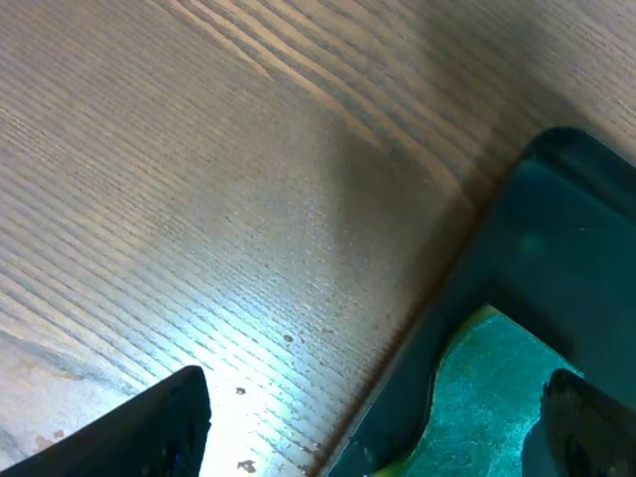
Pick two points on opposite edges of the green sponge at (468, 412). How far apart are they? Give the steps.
Physical size ≈ 5.4 cm
Opposite edges: (433, 392), (523, 444)
Size in pixels = √((523 − 433)² + (444 − 392)²) = 104 px
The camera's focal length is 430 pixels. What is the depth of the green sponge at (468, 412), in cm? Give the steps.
Depth = focal length × physical size ÷ size in pixels = 430 × 5.4 ÷ 104 = 22.3 cm
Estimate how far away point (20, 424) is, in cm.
22.5
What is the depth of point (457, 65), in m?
0.254
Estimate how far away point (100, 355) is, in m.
0.230
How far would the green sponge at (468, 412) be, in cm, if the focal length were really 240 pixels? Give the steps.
Depth = focal length × physical size ÷ size in pixels = 240 × 5.4 ÷ 104 = 12.5 cm
